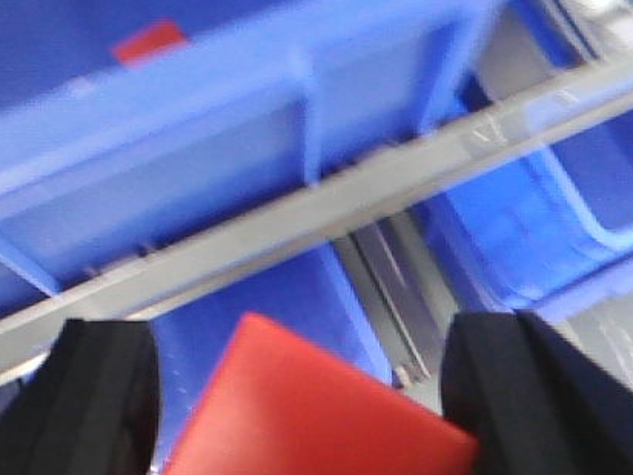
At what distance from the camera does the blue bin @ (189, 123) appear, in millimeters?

Approx. 243 millimeters.

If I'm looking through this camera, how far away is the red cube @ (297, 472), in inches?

Approx. 4.0 inches.

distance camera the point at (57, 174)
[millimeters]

Approx. 238 millimeters.

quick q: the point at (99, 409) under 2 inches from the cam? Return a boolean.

False

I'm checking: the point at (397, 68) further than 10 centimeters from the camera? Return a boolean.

True

